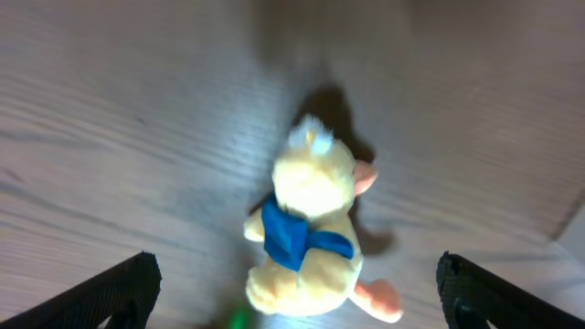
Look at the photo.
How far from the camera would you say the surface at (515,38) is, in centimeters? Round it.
17 centimeters
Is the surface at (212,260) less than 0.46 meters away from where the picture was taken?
yes
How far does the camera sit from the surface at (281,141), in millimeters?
200 millimeters
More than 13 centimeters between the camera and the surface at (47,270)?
yes
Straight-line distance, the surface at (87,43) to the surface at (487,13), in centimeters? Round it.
23 centimeters
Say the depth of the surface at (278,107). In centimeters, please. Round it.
19 centimeters
